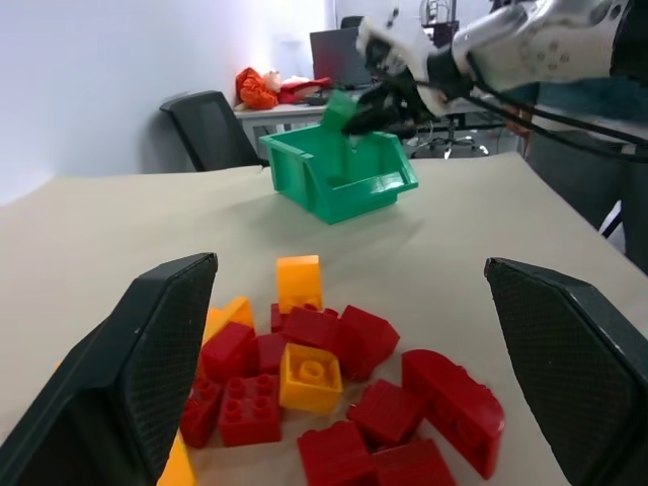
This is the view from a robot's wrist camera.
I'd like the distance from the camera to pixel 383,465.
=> ~0.18 meters.
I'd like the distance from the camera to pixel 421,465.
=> ~0.18 meters.
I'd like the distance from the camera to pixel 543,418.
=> ~0.08 meters.
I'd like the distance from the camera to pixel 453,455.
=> ~0.20 meters.
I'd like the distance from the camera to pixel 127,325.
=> ~0.06 meters.
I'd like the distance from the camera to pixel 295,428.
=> ~0.22 meters.
